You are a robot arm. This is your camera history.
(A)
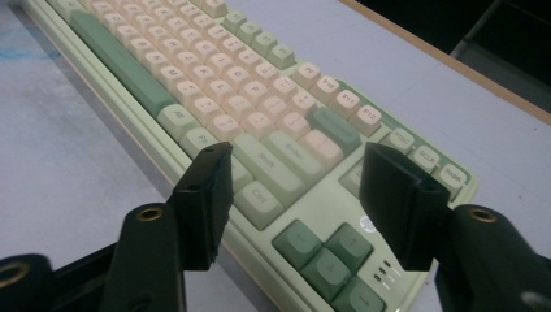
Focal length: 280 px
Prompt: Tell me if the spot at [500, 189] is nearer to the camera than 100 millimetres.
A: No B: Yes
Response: A

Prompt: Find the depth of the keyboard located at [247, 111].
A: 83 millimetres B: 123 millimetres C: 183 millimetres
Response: C

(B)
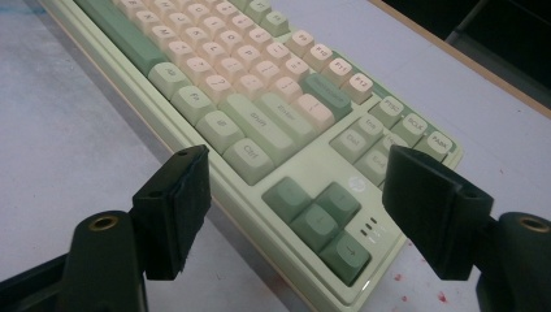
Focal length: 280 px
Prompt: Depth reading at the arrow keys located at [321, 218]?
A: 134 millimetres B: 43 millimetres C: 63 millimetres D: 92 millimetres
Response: A

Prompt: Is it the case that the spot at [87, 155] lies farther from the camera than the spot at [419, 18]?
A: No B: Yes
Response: A

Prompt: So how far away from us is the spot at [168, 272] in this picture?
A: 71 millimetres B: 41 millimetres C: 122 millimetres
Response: A

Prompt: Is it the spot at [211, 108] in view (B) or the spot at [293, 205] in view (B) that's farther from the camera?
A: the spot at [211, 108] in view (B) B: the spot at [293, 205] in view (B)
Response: A

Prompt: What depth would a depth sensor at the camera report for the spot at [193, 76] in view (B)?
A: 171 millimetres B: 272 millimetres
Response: A

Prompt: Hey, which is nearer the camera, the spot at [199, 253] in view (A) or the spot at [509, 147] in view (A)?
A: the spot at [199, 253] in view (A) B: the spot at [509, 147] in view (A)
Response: A

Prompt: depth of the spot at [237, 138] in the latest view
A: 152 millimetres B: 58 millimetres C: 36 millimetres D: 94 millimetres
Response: A

